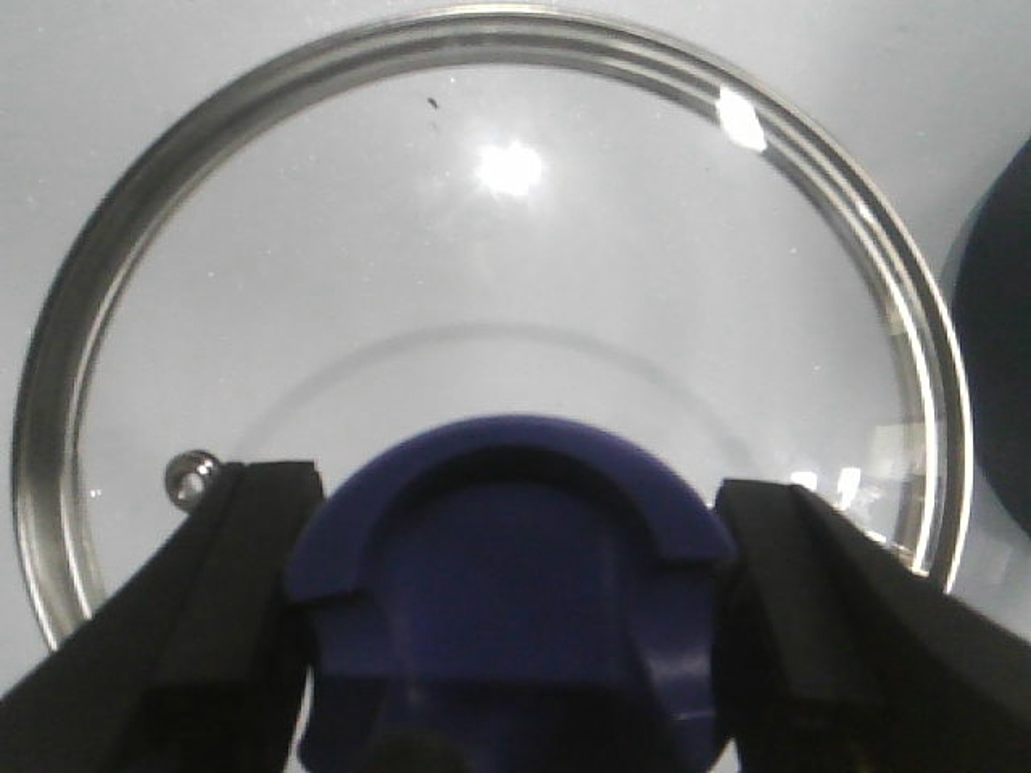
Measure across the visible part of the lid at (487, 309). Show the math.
Real span: about 18.3 cm
Opposite edges: (35, 339), (930, 281)
Apparent span = sqrt((930 - 35)^2 + (339 - 281)^2) = 897 px
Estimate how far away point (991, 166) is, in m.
0.23
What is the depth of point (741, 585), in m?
0.09
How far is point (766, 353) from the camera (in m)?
0.23
